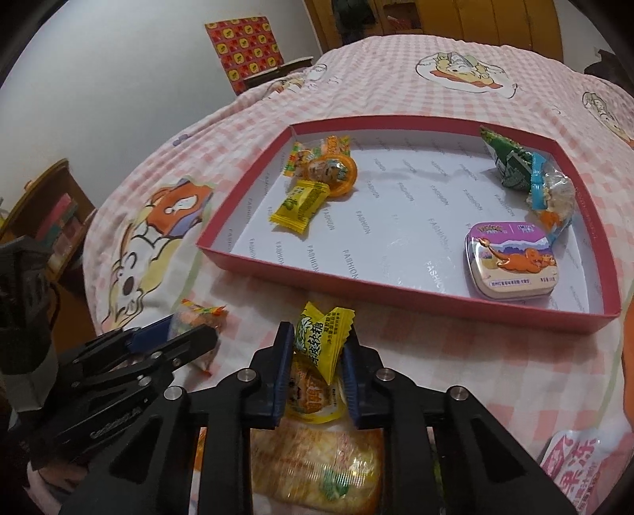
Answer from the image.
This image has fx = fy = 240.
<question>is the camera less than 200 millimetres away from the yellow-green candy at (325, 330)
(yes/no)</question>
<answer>Yes.</answer>
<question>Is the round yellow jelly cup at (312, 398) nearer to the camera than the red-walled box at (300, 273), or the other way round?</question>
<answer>round yellow jelly cup</answer>
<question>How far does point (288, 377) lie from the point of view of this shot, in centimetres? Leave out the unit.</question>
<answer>8.7</answer>
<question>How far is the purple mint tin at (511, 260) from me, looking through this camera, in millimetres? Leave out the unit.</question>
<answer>99</answer>
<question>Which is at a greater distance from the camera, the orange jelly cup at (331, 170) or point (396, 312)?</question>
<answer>orange jelly cup at (331, 170)</answer>
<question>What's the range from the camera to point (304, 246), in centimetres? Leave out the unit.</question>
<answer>16.8</answer>
